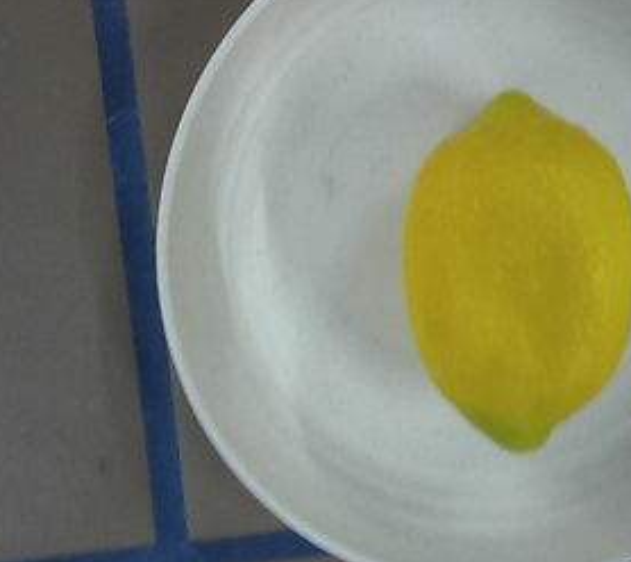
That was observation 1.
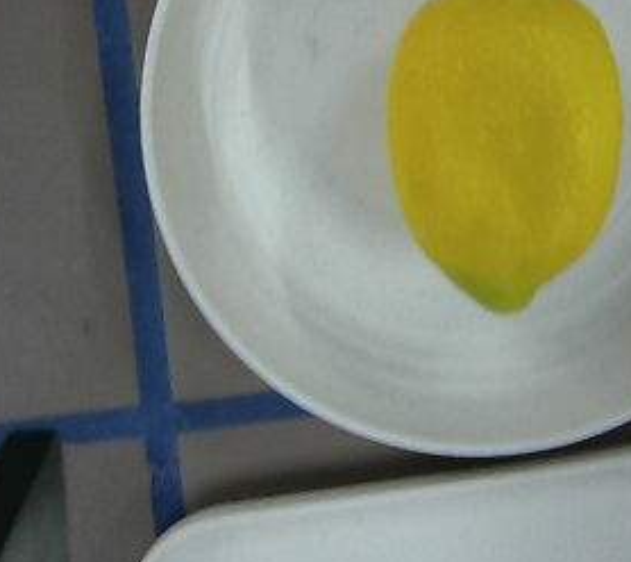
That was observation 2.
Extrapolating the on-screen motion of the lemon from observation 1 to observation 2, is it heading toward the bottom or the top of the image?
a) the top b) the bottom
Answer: a)
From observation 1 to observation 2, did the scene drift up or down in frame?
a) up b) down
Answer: a)
